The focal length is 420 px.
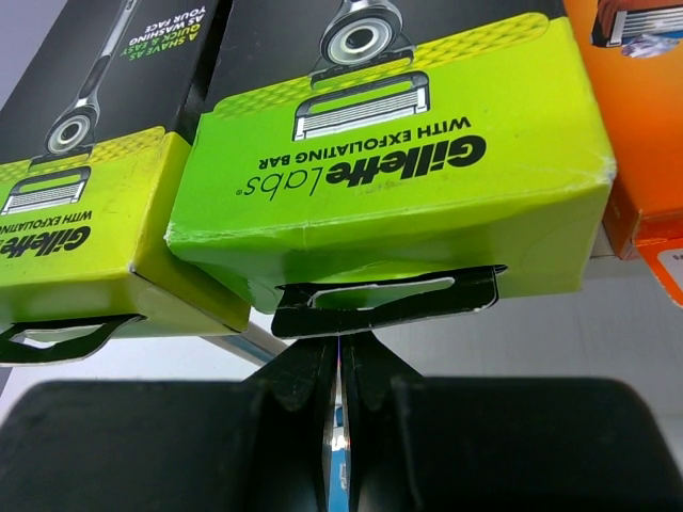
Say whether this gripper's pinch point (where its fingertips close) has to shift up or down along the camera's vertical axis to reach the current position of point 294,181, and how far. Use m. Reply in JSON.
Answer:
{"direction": "up", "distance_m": 0.035}

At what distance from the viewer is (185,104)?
0.415ft

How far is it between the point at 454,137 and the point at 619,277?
373 mm

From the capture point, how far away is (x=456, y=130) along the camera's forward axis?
0.286 ft

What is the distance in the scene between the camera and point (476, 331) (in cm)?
39.9

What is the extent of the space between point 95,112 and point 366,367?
0.125 metres

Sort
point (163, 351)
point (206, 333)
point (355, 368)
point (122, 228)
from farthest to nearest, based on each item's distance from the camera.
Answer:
point (163, 351) → point (206, 333) → point (122, 228) → point (355, 368)

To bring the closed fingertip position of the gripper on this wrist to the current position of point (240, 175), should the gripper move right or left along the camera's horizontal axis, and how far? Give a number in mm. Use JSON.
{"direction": "left", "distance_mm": 21}

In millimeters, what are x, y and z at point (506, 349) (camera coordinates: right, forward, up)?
(153, 382, -87)

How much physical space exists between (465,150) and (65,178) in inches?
4.70

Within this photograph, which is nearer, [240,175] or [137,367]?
[240,175]

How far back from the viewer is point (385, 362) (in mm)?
91

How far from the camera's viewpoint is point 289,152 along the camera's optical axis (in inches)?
3.94

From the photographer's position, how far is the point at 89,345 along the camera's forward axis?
0.125 metres

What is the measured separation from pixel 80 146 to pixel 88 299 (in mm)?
52

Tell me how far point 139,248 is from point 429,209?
72 millimetres

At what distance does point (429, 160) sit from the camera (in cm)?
8.6

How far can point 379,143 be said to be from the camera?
0.091 meters

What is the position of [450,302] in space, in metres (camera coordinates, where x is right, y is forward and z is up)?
(0.026, 0.097, -0.011)

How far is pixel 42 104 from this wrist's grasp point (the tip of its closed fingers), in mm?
133

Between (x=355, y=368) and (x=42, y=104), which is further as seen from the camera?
(x=42, y=104)

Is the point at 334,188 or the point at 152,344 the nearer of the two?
the point at 334,188

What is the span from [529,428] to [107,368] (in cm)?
69.6

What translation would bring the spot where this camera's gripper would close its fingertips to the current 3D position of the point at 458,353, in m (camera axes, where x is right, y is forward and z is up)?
(0.115, 0.245, -0.074)

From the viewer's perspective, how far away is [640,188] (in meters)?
0.096

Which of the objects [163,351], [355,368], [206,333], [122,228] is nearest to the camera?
[355,368]

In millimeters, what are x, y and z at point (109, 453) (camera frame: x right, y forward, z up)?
(-17, 30, -14)
